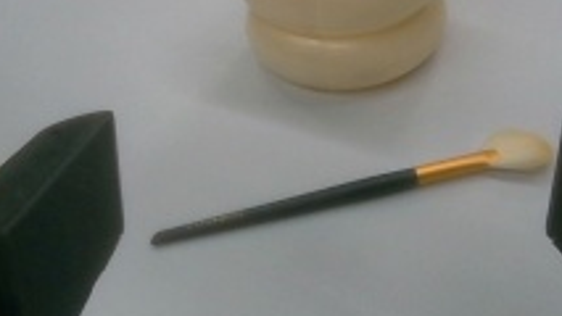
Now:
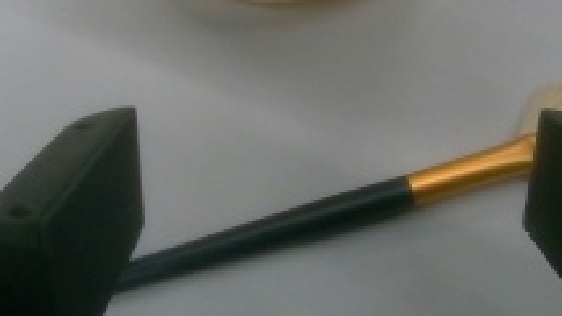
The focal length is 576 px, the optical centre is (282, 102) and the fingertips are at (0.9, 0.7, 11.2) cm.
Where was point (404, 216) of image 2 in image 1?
[411, 191]
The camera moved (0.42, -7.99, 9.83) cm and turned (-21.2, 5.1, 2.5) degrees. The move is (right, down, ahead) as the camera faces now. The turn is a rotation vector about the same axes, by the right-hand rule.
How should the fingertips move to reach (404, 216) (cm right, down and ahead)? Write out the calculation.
Match in image 1: (411, 191)
Lens distortion: small
Corrected for the turn = (411, 191) rotated by (21.2, -5.1, -2.5) degrees = (358, -29)
Shift in y = -29 - 216 = -245 px
Pixels from centre = -29 - 102 = -131 px
Depth = (focal length × move down - pixels from centre × move ahead) / shift = (576 × (-7.99) - (-131) × 9.83) / (-245) = (-4602.24 - (-1287.73)) / (-245) = -3314.51 / (-245) = 13.5 cm
Right of the camera = (x - centre x) × depth / focal length = (404 - 282) × 13.5 / 576 = 2.9 cm
Down from the camera = (y - centre y) × depth / focal length = (216 - 102) × 13.5 / 576 = 2.7 cm
Offset = (right, down, depth) - fingertips = (2.9, 2.7, 13.5) - (0.9, 0.7, 11.2) = (2.0, 2.0, 2.3) cm
Would closing now pinch that exact spot? no
